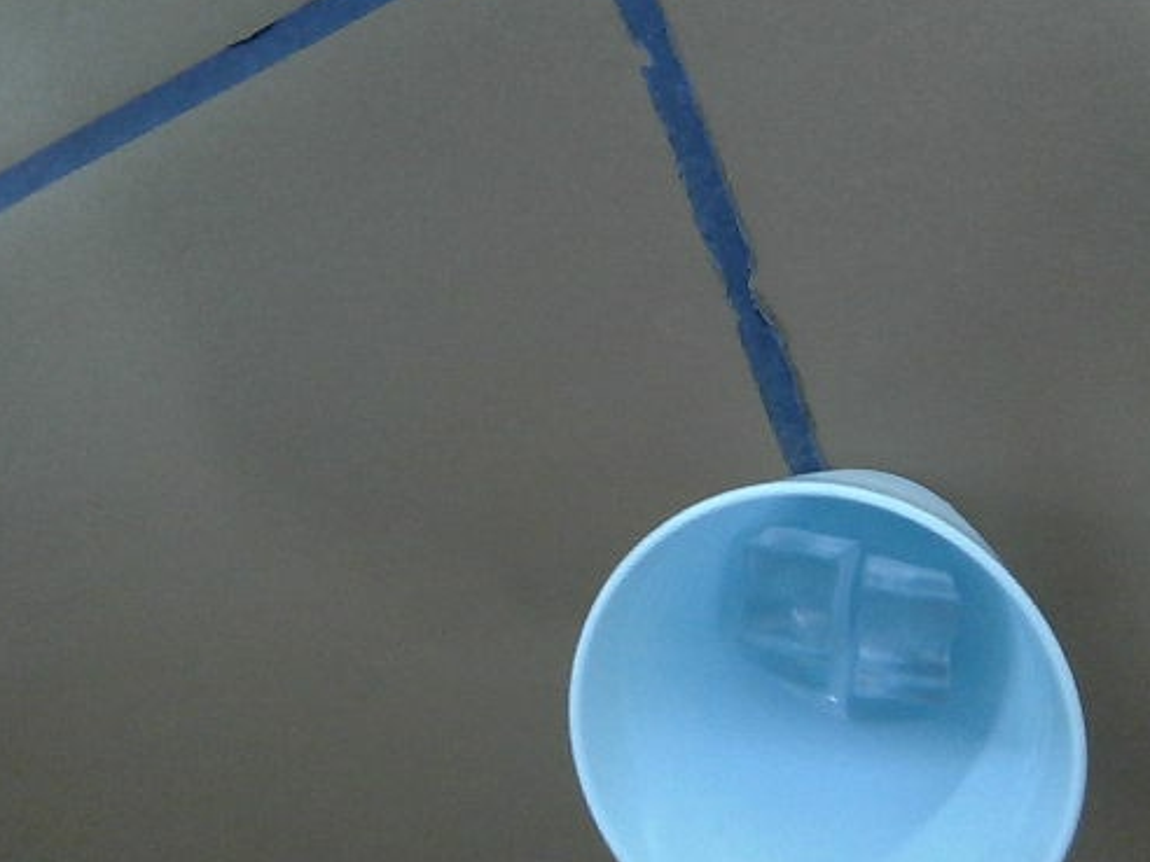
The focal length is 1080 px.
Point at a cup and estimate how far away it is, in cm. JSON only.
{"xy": [826, 701], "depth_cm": 23.2}
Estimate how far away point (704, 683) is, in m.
0.21
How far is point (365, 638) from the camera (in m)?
0.28
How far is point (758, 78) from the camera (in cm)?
24.0
